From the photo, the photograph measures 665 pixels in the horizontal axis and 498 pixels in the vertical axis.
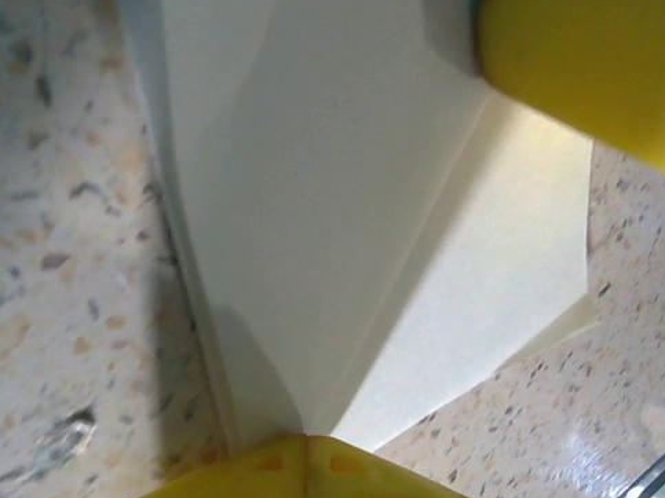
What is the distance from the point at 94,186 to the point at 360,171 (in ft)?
0.13

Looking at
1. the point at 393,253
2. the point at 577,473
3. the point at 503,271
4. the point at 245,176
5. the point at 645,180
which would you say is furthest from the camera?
the point at 577,473

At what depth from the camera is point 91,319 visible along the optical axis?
0.06 meters

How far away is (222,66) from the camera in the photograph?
66mm

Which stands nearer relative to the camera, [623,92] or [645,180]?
[623,92]

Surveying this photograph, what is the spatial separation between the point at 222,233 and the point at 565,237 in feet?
0.29

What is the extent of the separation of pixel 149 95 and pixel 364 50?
0.108ft

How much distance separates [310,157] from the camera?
3.07 inches

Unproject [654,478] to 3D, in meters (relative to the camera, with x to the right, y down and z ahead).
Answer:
(0.131, 0.093, 0.222)

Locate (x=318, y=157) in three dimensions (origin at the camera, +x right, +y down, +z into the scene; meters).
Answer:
(-0.002, -0.013, 0.079)

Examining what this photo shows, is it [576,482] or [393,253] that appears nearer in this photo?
[393,253]

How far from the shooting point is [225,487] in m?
0.07

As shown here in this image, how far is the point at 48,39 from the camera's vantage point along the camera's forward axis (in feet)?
0.18

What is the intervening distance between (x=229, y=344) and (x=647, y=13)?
0.07 m

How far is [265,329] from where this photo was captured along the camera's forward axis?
8.1 centimetres

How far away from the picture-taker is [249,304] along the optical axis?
0.256 feet

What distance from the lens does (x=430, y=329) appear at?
106 mm

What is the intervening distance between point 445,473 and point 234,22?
0.11 m

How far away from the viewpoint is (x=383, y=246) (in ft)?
0.30

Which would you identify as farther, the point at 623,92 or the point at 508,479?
the point at 508,479

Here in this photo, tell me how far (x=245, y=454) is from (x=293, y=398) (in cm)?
1.2

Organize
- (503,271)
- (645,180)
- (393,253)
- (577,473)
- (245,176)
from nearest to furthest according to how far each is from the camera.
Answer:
1. (245,176)
2. (393,253)
3. (503,271)
4. (645,180)
5. (577,473)

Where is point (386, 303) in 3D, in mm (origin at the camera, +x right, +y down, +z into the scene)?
(9, 10, 95)
